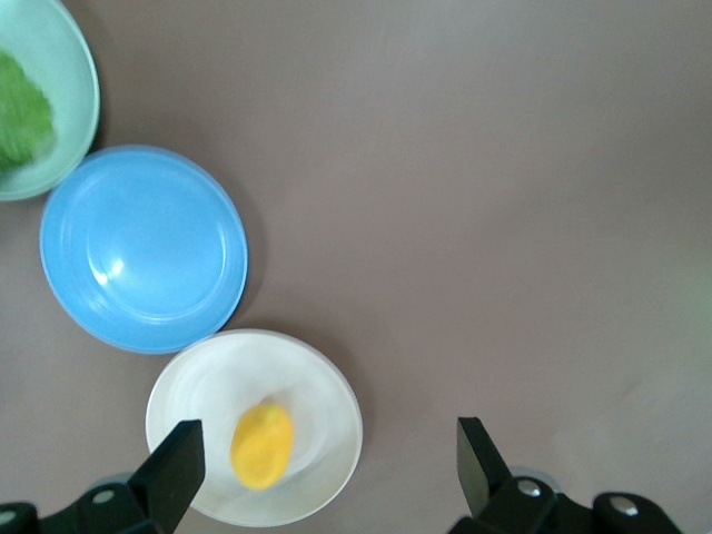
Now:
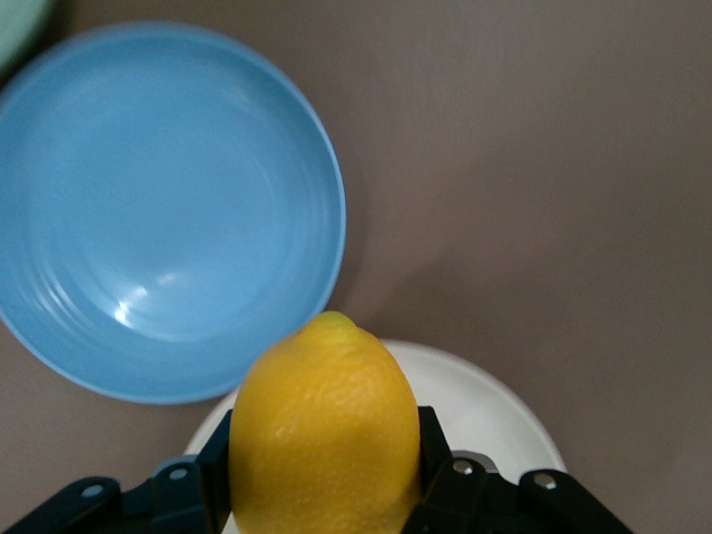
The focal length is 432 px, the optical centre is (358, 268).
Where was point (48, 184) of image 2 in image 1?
[80, 228]
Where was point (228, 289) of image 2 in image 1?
[184, 291]
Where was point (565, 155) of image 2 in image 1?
[388, 227]
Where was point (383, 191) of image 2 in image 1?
[276, 241]
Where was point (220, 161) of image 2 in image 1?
[179, 220]
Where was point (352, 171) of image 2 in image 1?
[258, 228]
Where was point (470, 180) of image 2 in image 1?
[328, 238]
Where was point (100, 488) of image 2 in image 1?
on the gripper
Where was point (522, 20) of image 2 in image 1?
[367, 143]
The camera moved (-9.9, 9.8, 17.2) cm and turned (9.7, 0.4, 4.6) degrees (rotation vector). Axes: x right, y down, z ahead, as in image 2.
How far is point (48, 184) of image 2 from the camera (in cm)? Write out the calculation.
Same point in image 1: (80, 228)
Lens distortion: small
Without the rotation = (80, 228) rotated by (-9.7, -0.4, -4.6) degrees = (75, 324)
Disparity in y = 324 − 184 = 140 px
Pixels from centre = 324 − 268 = 56 px
Depth = (focal length × move down − pixels from centre × move ahead) ÷ disparity = (432 × 9.8 − 56 × 17.2) ÷ 140 = (4233.6 − 963.2) ÷ 140 = 3270.4 ÷ 140 = 23.4 cm
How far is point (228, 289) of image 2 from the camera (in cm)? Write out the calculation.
Same point in image 1: (184, 291)
Lens distortion: small
Without the rotation = (184, 291) rotated by (-9.7, -0.4, -4.6) degrees = (181, 380)
Disparity in y = 380 − 289 = 91 px
Pixels from centre = 380 − 268 = 112 px
Depth = (focal length × move down − pixels from centre × move ahead) ÷ disparity = (432 × 9.8 − 112 × 17.2) ÷ 91 = (4233.6 − 1926.4) ÷ 91 = 2307.2 ÷ 91 = 25.4 cm
